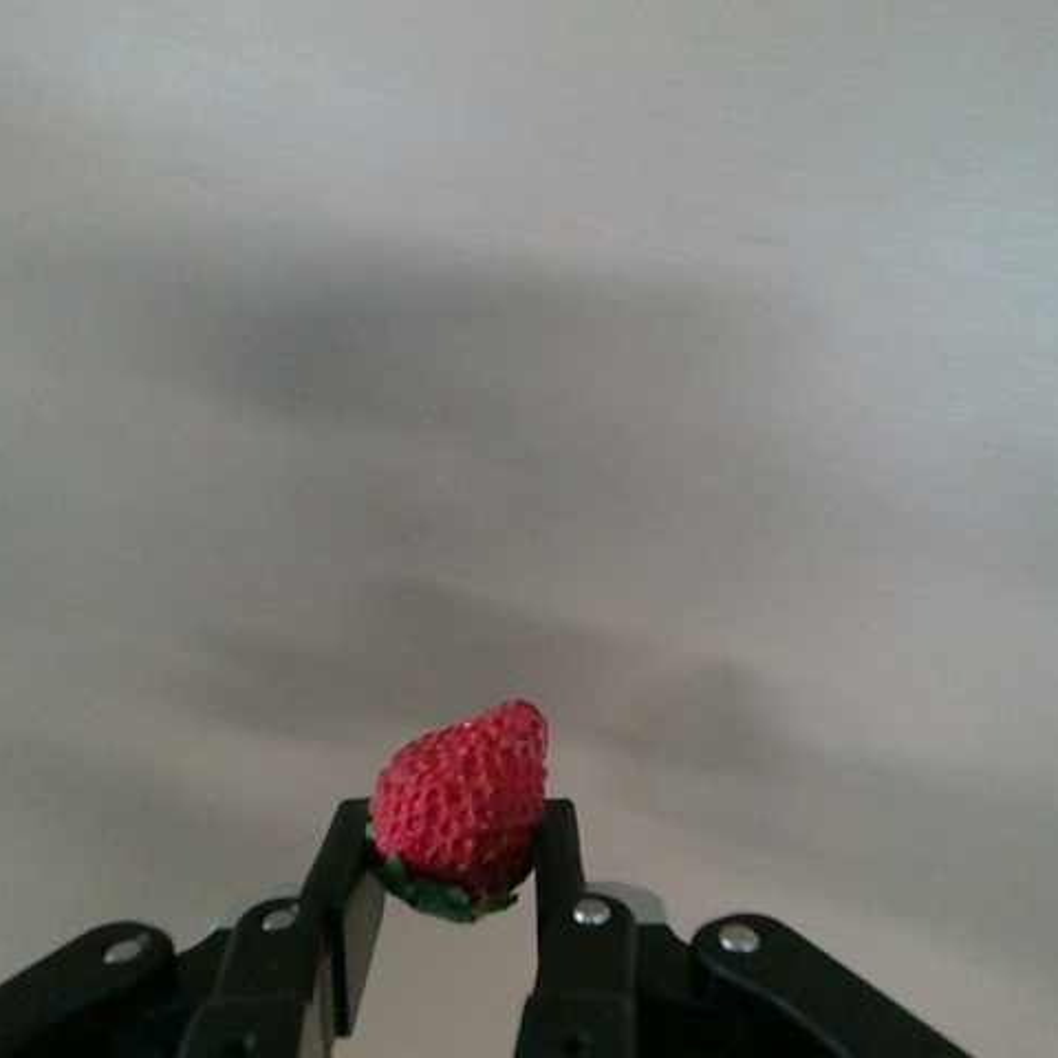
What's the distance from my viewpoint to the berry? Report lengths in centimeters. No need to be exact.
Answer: 13 cm
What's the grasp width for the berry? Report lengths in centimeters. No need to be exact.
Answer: 3 cm
